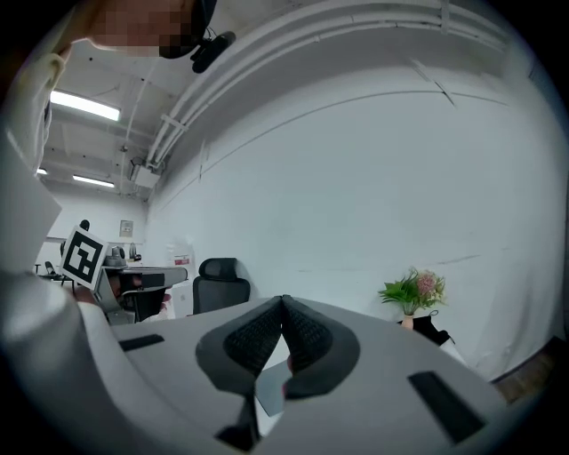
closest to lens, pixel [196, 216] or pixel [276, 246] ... pixel [276, 246]
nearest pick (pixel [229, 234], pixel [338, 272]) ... pixel [338, 272]
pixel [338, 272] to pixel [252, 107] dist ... 67.2 inches
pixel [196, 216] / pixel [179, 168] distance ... 55.4 inches
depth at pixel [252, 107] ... 43.9 inches
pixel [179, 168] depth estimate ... 74.8 inches
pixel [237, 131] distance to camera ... 45.6 inches
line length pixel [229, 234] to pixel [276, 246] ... 17.8 inches
